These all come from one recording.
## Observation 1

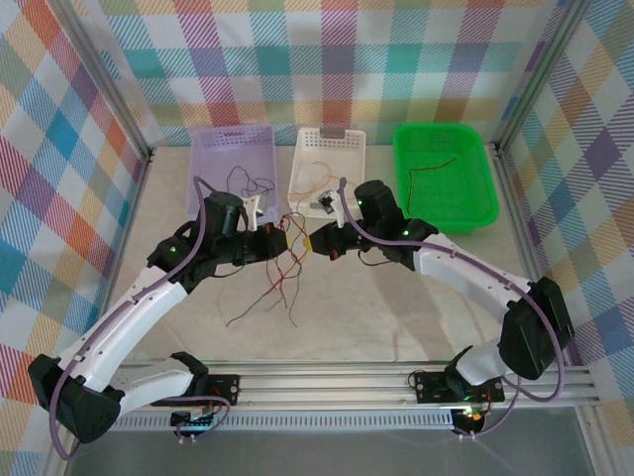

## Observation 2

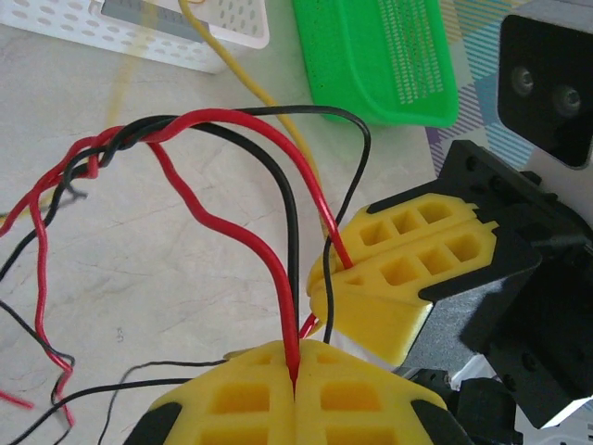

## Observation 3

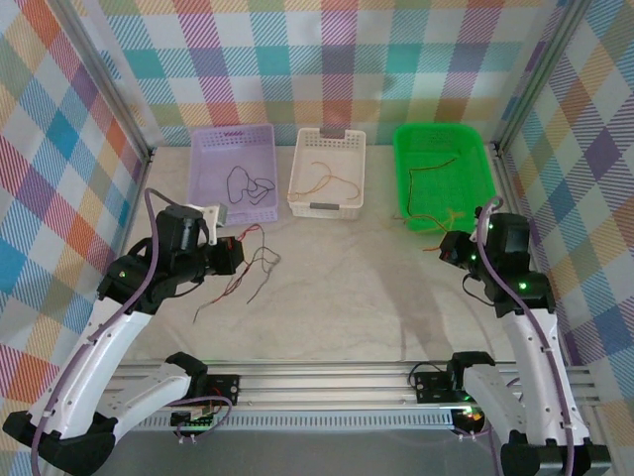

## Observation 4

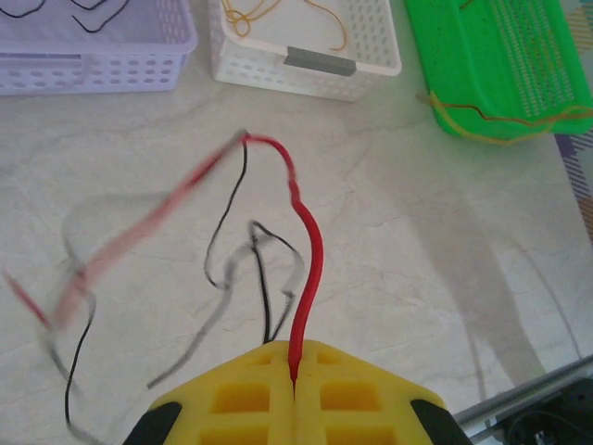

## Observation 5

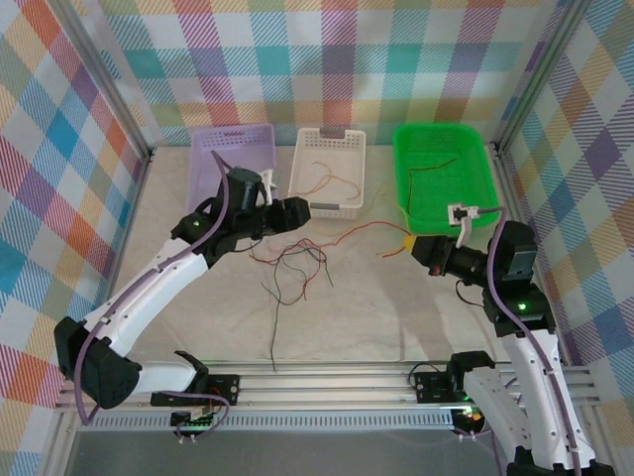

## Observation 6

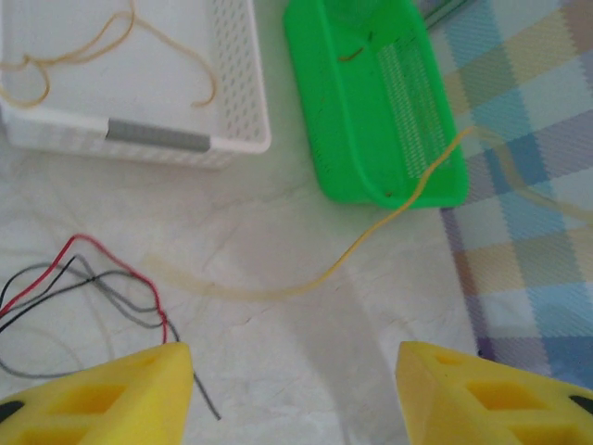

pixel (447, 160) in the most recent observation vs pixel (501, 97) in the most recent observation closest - Pixel (447, 160) in the most recent observation
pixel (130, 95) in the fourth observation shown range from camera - 36.2 centimetres
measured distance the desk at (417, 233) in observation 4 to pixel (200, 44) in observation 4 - 34.8 centimetres
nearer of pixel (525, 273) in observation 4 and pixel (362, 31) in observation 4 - Pixel (362, 31) in observation 4
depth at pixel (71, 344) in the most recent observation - 27.9 centimetres
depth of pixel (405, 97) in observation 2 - 60.3 centimetres
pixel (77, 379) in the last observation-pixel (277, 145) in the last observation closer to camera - Pixel (77, 379) in the last observation
